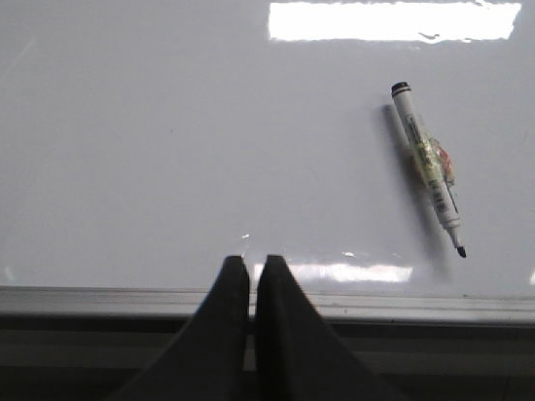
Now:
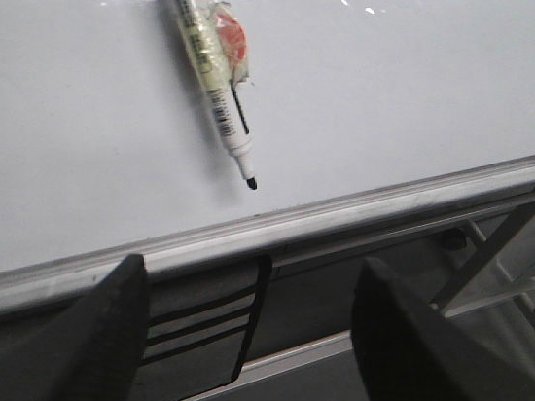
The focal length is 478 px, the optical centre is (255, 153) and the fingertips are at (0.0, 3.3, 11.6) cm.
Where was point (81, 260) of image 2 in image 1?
[337, 296]
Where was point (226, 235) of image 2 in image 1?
[440, 304]
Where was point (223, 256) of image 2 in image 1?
[439, 320]
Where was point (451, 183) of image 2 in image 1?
out of view
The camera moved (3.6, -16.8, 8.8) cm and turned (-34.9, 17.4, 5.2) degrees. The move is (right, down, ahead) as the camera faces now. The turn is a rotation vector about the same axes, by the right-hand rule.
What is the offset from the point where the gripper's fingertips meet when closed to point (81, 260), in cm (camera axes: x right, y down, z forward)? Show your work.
In image 1: (337, 296)
Lens distortion: small
Without the rotation = (337, 296) rotated by (34.9, -17.4, -5.2) degrees = (185, -8)
Shift in y = -8 − 260 = -268 px
Pixels from centre = -8 − 153 = -161 px
Depth = (focal length × move down − pixels from centre × move ahead) / shift = (478 × (-16.8) − (-161) × 8.8) / (-268) = (-8030.4 − (-1416.8)) / (-268) = -6613.6 / (-268) = 24.7 cm
Right of the camera = (x − centre x) × depth / focal length = (81 − 255) × 24.7 / 478 = -9.0 cm
Down from the camera = (y − centre y) × depth / focal length = (260 − 153) × 24.7 / 478 = 5.5 cm
Offset = (right, down, depth) − fingertips = (-9.0, 5.5, 24.7) − (0.0, 3.3, 11.6) = (-9.0, 2.2, 13.1) cm
Between the fingers? no
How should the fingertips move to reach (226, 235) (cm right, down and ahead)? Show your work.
In image 1: (440, 304)
Lens distortion: small
Without the rotation = (440, 304) rotated by (34.9, -17.4, -5.2) degrees = (282, -9)
Shift in y = -9 − 235 = -244 px
Pixels from centre = -9 − 153 = -162 px
Depth = (focal length × move down − pixels from centre × move ahead) / shift = (478 × (-16.8) − (-162) × 8.8) / (-244) = (-8030.4 − (-1425.6)) / (-244) = -6604.8 / (-244) = 27.1 cm
Right of the camera = (x − centre x) × depth / focal length = (226 − 255) × 27.1 / 478 = -1.6 cm
Down from the camera = (y − centre y) × depth / focal length = (235 − 153) × 27.1 / 478 = 4.6 cm
Offset = (right, down, depth) − fingertips = (-1.6, 4.6, 27.1) − (0.0, 3.3, 11.6) = (-1.6, 1.3, 15.5) cm
Between the fingers? no
